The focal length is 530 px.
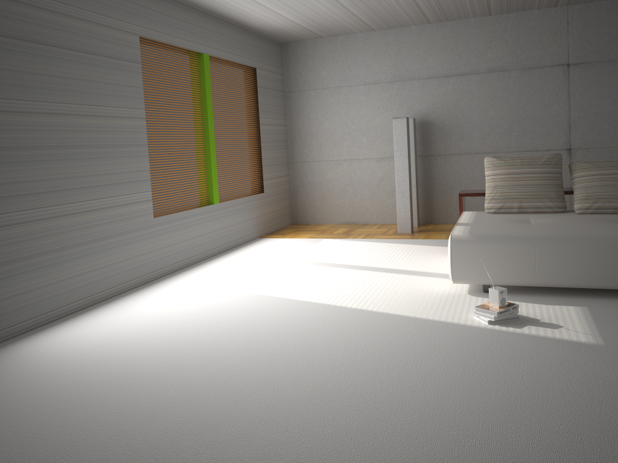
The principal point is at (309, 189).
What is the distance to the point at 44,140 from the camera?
441 centimetres

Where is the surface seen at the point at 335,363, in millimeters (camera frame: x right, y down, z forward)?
(161, 1071, 3274)

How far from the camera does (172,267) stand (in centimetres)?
603

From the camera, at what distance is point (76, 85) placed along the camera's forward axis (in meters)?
4.76

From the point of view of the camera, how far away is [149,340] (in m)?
3.87

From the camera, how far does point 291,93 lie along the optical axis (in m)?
9.20

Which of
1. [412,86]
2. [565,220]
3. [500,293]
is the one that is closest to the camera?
[500,293]

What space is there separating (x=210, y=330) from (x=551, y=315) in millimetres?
2527

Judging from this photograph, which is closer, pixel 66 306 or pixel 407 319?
pixel 407 319

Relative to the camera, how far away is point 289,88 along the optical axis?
9.20 meters

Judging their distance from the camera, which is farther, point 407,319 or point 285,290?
point 285,290

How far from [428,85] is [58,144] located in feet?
18.7

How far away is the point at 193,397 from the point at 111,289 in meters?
2.53

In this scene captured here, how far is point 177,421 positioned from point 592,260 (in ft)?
10.9

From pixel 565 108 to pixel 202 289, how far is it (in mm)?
5809

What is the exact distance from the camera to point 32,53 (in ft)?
14.2

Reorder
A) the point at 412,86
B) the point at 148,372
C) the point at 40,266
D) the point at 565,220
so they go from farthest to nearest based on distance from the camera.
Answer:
the point at 412,86
the point at 565,220
the point at 40,266
the point at 148,372

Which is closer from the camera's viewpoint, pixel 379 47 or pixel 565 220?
pixel 565 220

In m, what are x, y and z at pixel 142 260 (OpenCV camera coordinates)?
(-1.73, 0.75, 5.55)

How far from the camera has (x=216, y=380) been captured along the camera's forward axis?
3128mm

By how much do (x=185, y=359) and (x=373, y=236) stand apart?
457 centimetres

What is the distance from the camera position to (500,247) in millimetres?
4427

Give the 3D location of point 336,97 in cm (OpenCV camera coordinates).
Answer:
(46, -152, 893)
